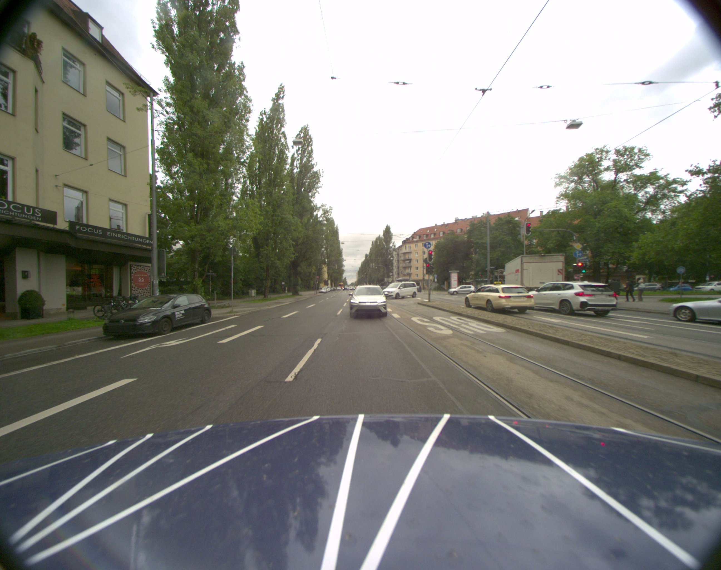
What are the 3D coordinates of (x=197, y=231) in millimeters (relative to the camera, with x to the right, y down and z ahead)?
(-10512, -3635, 16238)

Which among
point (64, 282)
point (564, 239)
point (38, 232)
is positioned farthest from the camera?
point (564, 239)

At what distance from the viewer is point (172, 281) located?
29998mm

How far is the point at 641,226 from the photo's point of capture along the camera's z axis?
4002cm

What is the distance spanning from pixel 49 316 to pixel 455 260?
179ft

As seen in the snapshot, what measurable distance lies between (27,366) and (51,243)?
11212mm

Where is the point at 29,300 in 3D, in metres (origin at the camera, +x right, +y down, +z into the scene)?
(-16.21, 0.59, 12.34)

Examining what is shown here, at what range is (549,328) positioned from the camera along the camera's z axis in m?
8.92

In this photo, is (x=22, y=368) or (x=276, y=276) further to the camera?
(x=276, y=276)

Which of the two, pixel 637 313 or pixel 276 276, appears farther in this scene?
pixel 276 276

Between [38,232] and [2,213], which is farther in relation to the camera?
[38,232]

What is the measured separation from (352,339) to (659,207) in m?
59.1

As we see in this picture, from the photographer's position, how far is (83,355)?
277 inches

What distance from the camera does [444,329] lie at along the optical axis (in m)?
9.11

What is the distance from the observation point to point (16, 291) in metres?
12.4

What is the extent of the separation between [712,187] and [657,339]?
71.2 feet

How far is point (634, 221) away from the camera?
3760 centimetres

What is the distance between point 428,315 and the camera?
13.3 m

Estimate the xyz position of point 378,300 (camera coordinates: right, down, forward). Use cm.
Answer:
(80, 61, 1237)

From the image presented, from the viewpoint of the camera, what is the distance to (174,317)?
9.52 m

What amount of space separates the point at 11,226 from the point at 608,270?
76.8 meters

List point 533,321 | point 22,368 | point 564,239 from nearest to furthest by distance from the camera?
1. point 22,368
2. point 533,321
3. point 564,239

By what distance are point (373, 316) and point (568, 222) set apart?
59569 millimetres
